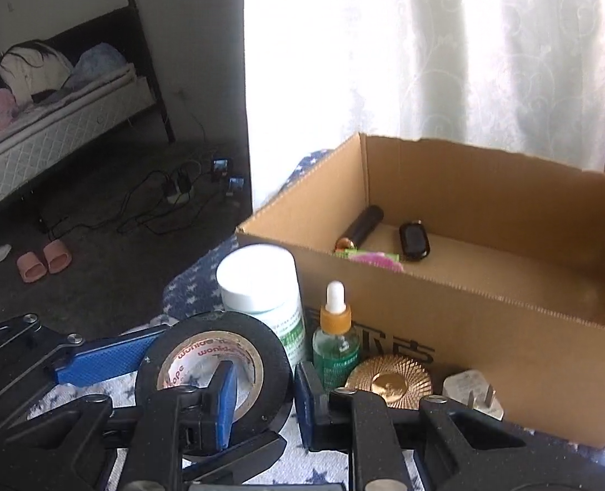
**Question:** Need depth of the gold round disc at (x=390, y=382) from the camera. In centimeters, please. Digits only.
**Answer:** 25.3

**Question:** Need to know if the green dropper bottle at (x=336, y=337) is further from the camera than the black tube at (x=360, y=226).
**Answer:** No.

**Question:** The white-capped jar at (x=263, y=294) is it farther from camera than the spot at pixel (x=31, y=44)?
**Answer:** No.

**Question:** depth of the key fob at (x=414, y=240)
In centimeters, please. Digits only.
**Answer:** 43.1

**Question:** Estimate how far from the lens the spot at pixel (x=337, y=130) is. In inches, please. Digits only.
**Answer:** 29.3

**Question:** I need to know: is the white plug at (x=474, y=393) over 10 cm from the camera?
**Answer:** Yes.

